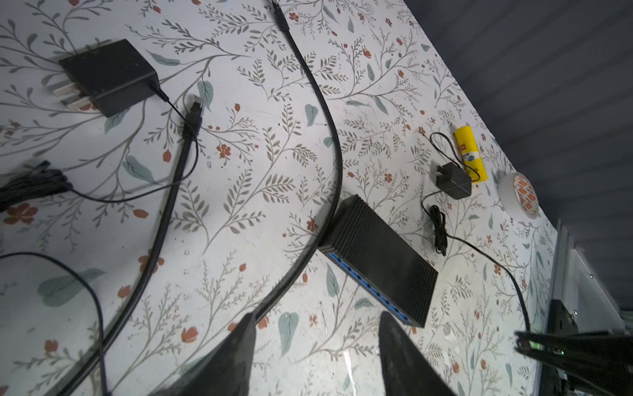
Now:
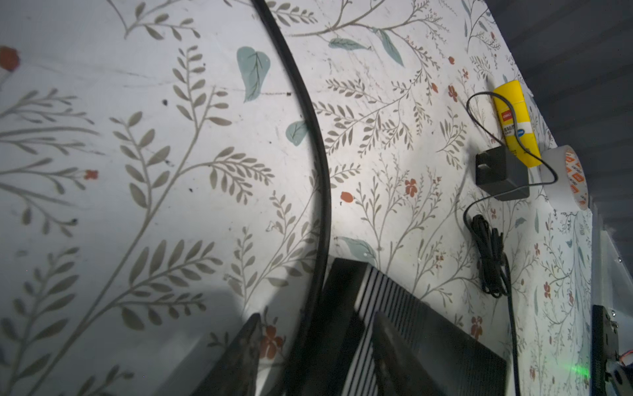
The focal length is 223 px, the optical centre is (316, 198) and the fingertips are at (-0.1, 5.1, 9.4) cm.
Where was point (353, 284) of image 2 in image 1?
[349, 203]
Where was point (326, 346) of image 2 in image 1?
[336, 225]
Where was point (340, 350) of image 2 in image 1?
[340, 229]
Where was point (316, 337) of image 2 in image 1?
[332, 225]
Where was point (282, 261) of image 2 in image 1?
[318, 194]
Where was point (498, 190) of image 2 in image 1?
[446, 187]
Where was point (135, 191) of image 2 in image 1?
[268, 154]
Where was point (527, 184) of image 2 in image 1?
[469, 187]
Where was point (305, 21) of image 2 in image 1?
[335, 92]
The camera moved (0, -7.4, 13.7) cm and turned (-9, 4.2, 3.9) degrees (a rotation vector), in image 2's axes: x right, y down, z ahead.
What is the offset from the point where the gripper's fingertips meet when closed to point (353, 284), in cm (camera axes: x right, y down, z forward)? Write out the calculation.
Same point in image 1: (349, 203)
Lens distortion: small
With the camera's turn undone = (349, 203) rotated by (9, -4.2, -3.9) degrees = (332, 166)
Disparity in y = 166 - 284 = -118 px
Pixels from centre = 166 - 198 = -32 px
Depth = (focal length * move down - pixels from centre * move ahead) / disparity = (223 * (-7.4) - (-32) * 13.7) / (-118) = (-1650.2 - (-438.4)) / (-118) = -1211.8 / (-118) = 10.3 cm
Right of the camera: about 1.7 cm
Down from the camera: about 3.7 cm
Offset = (right, down, depth) - fingertips = (1.7, 3.7, 10.3) - (-0.1, 5.1, 9.4) = (1.8, -1.4, 0.9) cm
Between the fingers? maybe
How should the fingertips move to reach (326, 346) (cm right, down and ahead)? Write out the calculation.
Same point in image 1: (336, 225)
Lens distortion: small
With the camera's turn undone = (336, 225) rotated by (9, -4.2, -3.9) degrees = (320, 189)
Disparity in y = 189 - 346 = -157 px
Pixels from centre = 189 - 198 = -9 px
Depth = (focal length * move down - pixels from centre * move ahead) / disparity = (223 * (-7.4) - (-9) * 13.7) / (-157) = (-1650.2 - (-123.3)) / (-157) = -1526.9 / (-157) = 9.7 cm
Right of the camera: about 0.4 cm
Down from the camera: about 6.1 cm
Offset = (right, down, depth) - fingertips = (0.4, 6.1, 9.7) - (-0.1, 5.1, 9.4) = (0.5, 1.0, 0.3) cm
Between the fingers? maybe
